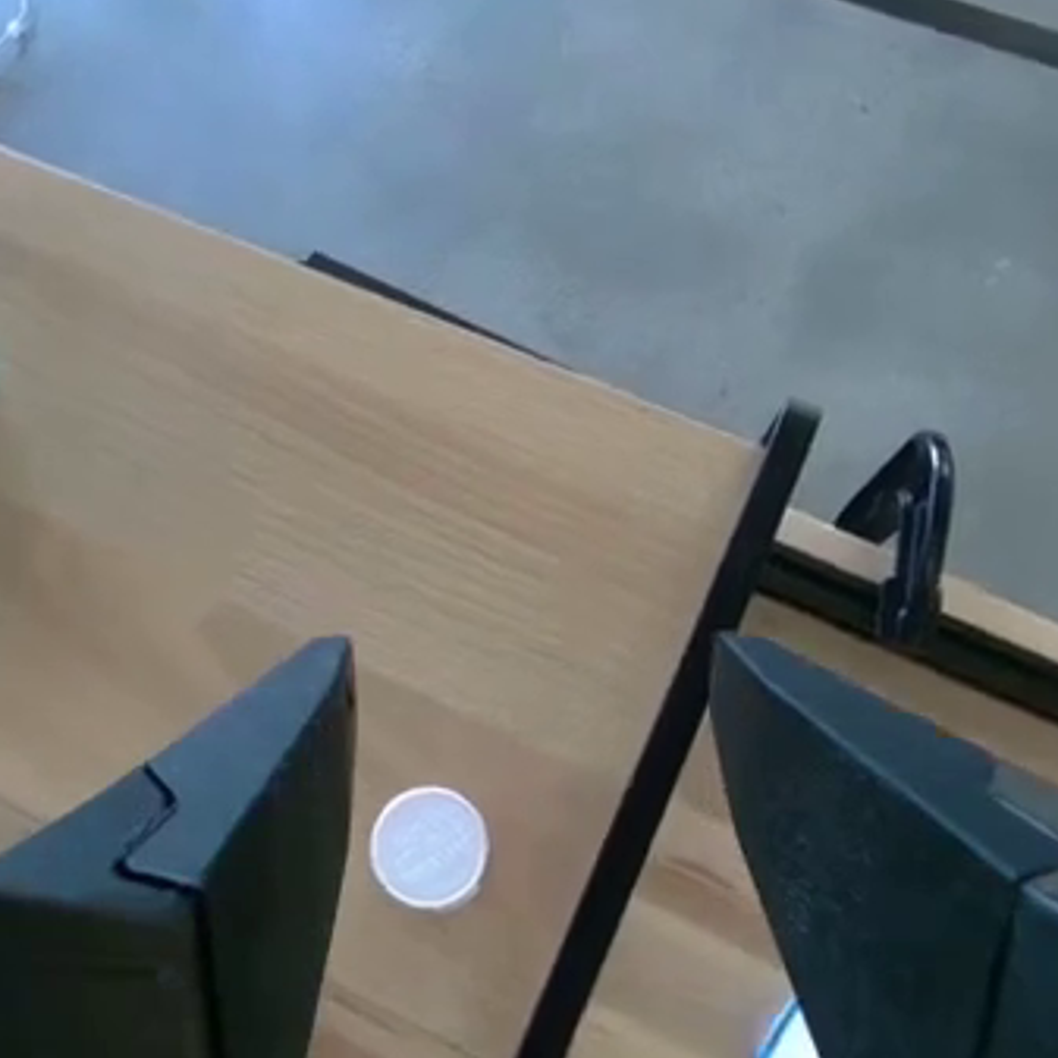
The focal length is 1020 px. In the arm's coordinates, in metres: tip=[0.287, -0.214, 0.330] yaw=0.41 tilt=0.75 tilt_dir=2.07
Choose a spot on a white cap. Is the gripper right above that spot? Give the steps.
White cap: at (428, 839)
Going straight down, the gripper lands at: (549, 819)
Offset right in the picture ≈ -0.027 m
Offset up in the picture ≈ -0.009 m
Picture right, in the arm's axes = (cos(yaw), sin(yaw)) = (cos(0.41), sin(0.41)) = (0.917, 0.399)
Picture up, in the arm's axes = (-sin(yaw), cos(yaw)) = (-0.399, 0.917)
Move = offset right * picture right + offset up * picture up = -0.027 * (0.917, 0.399) + (-0.009) * (-0.399, 0.917) = (-0.021, -0.019) m
Goal = tip + move = (0.287, -0.214) + (-0.021, -0.019) = (0.266, -0.233) m
Length of the move = sqrt((-0.021)^2 + (-0.019)^2) = 0.028 m
Lined up (within 0.02 m)? 0.028 >= 0.02, so no
